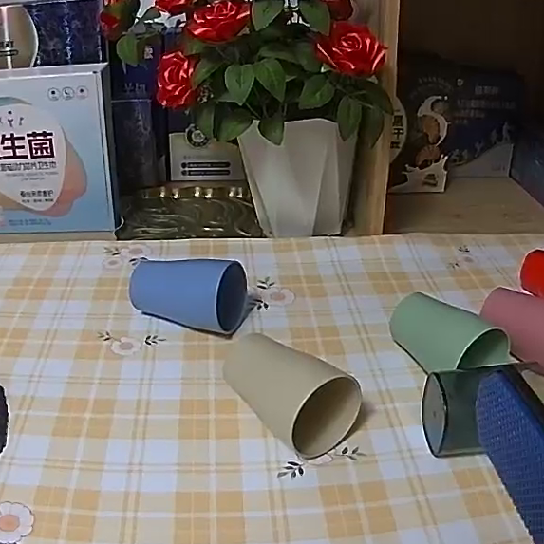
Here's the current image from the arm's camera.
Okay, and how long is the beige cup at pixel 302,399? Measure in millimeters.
Tip to tip, the beige cup at pixel 302,399 measures about 118 millimeters.

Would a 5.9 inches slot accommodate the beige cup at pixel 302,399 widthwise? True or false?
True

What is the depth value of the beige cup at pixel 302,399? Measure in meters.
The beige cup at pixel 302,399 has a depth from the camera of 0.392 meters.

